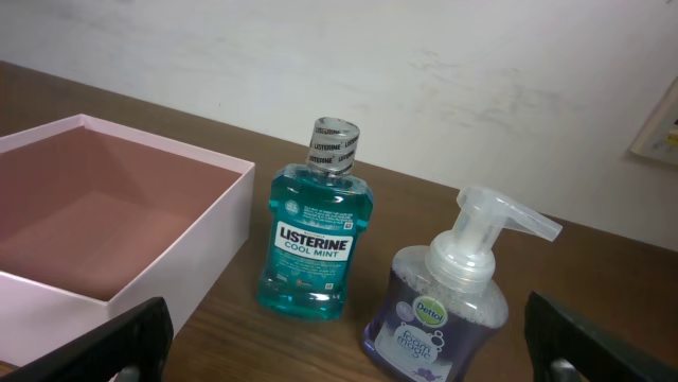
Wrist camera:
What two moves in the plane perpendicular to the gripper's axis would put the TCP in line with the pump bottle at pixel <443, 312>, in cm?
6.8 right, 9.2 down

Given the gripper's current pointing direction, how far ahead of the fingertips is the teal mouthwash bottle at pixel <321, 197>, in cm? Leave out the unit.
14.2

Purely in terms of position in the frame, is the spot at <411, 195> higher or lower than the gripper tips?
higher

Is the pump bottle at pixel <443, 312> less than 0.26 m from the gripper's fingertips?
yes

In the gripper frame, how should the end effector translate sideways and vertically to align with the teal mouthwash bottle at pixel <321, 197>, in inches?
0.4 left, 1.3 down

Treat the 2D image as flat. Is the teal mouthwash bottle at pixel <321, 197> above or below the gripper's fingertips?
above

